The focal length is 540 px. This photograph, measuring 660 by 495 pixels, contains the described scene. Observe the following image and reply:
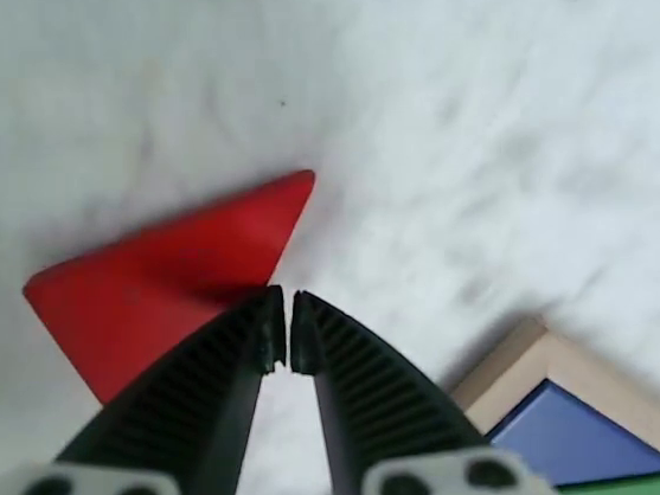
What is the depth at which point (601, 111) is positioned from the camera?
0.404 feet

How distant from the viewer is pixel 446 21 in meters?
0.118

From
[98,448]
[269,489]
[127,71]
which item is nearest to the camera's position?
[98,448]

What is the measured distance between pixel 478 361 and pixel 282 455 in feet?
0.197

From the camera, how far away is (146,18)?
0.116 meters

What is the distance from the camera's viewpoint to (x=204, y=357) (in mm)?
107

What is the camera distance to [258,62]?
120 millimetres

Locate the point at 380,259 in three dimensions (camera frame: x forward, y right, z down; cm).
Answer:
(13.4, 1.3, 0.3)

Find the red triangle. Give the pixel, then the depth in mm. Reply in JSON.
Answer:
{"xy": [146, 277], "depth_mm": 135}

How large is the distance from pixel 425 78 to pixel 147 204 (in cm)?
7.2

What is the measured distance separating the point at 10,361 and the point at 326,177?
0.100m

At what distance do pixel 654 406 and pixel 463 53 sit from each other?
10.0 cm

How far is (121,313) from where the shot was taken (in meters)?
0.138

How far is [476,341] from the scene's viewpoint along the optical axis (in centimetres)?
14.3

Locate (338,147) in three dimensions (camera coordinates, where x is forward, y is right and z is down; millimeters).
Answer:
(126, 2, -24)

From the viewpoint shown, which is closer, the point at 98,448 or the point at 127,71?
the point at 98,448

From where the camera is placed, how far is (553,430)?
147 millimetres

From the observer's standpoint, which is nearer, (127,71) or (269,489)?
(127,71)
